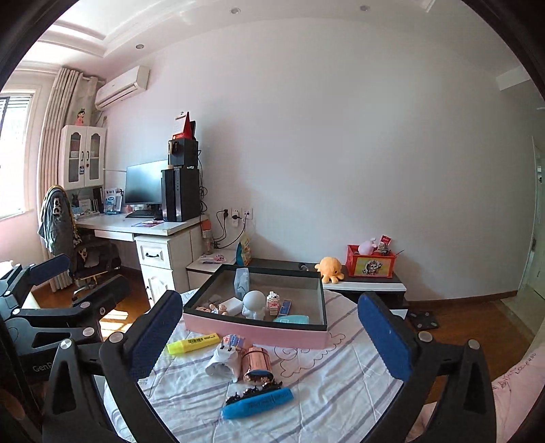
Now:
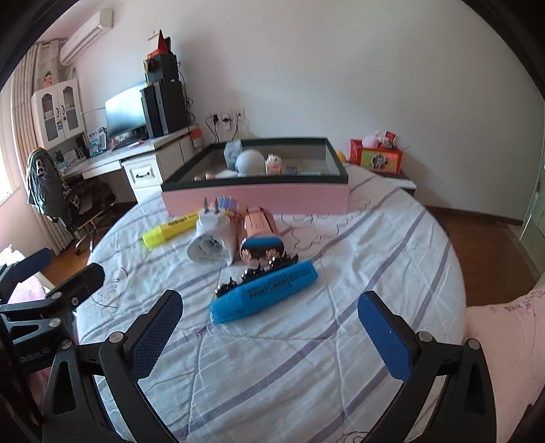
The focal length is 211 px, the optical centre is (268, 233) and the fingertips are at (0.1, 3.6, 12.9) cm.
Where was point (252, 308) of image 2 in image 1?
[248, 412]
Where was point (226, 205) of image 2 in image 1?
[235, 343]
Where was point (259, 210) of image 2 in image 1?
[259, 350]
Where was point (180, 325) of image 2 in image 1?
[200, 417]
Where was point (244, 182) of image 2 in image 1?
[249, 323]
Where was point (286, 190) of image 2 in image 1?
[280, 332]
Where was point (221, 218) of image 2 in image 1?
[232, 354]
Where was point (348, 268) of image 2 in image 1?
[315, 393]
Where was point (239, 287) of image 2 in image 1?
[242, 400]
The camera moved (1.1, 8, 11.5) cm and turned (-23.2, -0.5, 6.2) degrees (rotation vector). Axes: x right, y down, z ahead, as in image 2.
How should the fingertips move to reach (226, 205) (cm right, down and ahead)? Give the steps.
In image 1: (235, 343)
Lens distortion: too large to triangulate
Depth: about 23.7 cm
Right of the camera = (x - centre x) * depth / focal length = (226 - 268) * 23.7 / 211 = -4.7 cm
Down from the camera = (y - centre y) * depth / focal length = (205 - 233) * 23.7 / 211 = -3.1 cm
From the fingertips = (right, down, depth) - fingertips = (-4.7, -3.1, 23.7) - (0.1, 3.6, 12.9) = (-4.8, -6.7, 10.8) cm
Is that point where the fingertips would close? no
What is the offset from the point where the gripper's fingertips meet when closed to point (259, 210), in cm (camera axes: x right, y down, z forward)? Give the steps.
In image 1: (259, 350)
Lens distortion: too large to triangulate
Depth: about 23.6 cm
Right of the camera: about -1.1 cm
Down from the camera: about -2.7 cm
From the fingertips = (right, down, depth) - fingertips = (-1.1, -2.7, 23.6) - (0.1, 3.6, 12.9) = (-1.2, -6.3, 10.7) cm
Is that point where the fingertips would close? no
